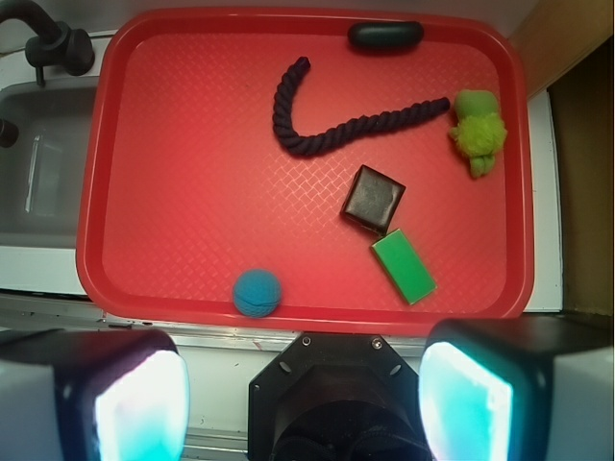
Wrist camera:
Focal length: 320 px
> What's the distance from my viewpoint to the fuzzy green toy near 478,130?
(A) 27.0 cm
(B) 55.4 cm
(A) 27.0 cm
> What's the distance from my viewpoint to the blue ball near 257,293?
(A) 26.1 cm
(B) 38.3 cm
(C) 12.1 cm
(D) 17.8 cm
(A) 26.1 cm
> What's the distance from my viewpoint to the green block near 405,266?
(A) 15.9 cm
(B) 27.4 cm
(B) 27.4 cm
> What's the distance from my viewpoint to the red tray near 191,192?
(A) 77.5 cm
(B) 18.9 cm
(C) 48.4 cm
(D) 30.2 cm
(D) 30.2 cm
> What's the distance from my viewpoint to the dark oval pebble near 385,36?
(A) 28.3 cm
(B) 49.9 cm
(A) 28.3 cm
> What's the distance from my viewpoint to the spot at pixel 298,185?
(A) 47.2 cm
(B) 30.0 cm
(B) 30.0 cm
